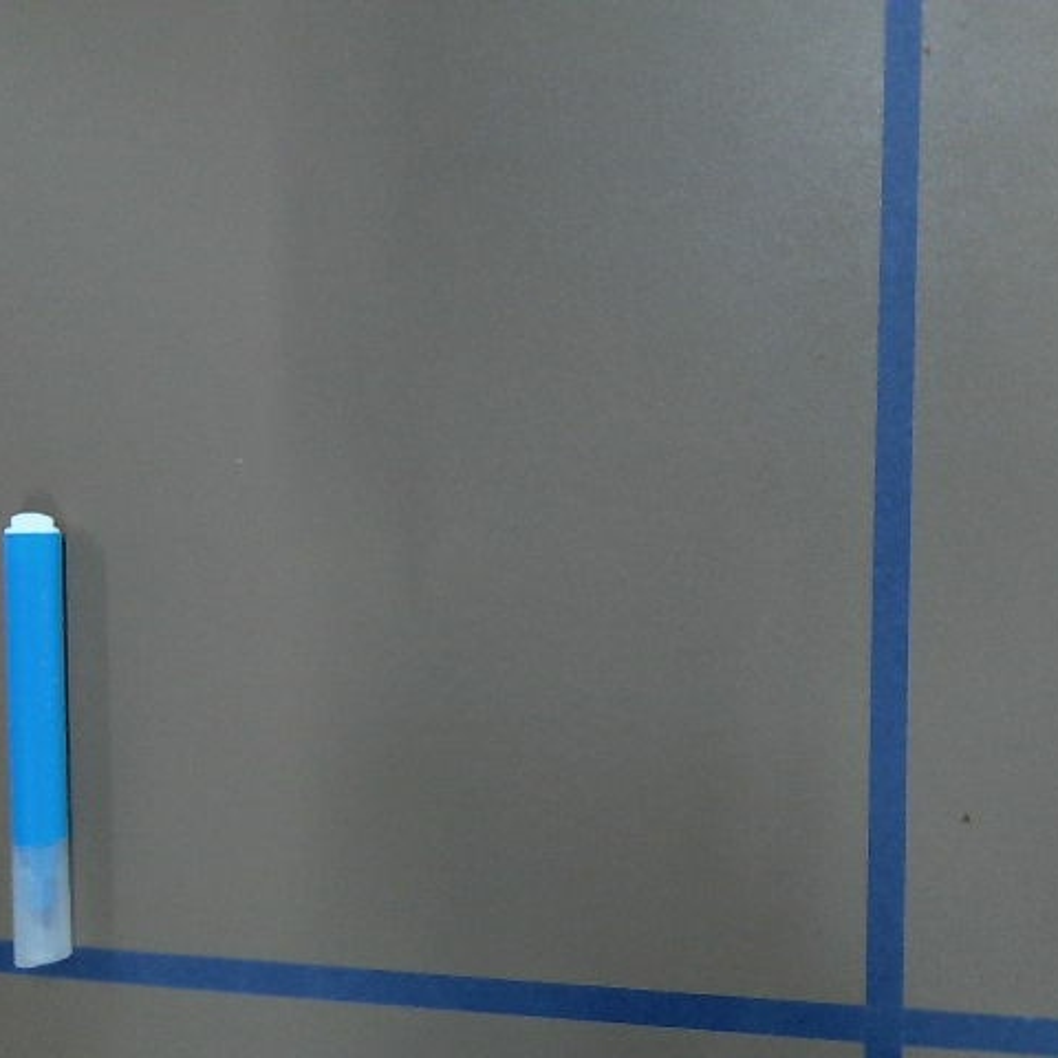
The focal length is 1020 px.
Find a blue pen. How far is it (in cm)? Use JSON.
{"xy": [34, 538], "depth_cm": 30.4}
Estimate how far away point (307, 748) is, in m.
0.302
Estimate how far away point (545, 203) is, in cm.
30.0
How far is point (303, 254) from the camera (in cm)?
30.9
